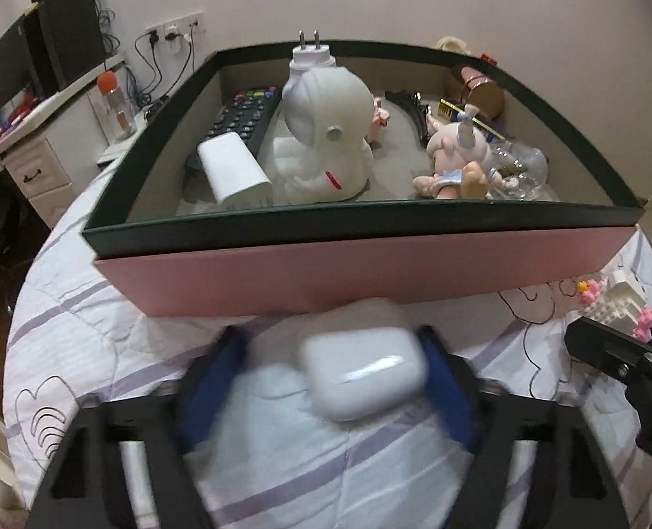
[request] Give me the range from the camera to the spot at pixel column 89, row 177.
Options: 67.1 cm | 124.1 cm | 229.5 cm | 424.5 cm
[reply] 67.1 cm
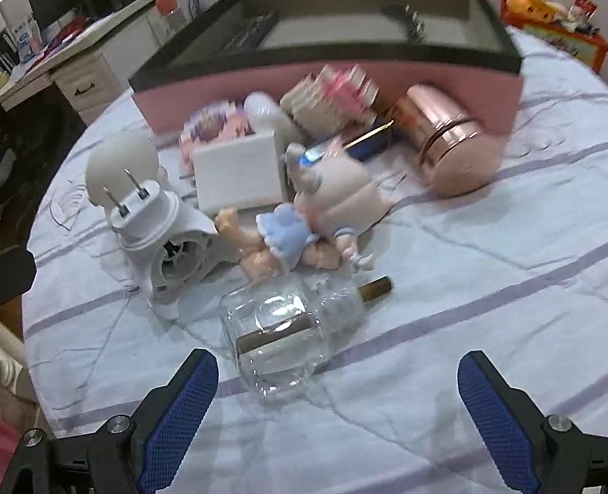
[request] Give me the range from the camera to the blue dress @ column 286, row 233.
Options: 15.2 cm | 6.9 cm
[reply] 15.2 cm
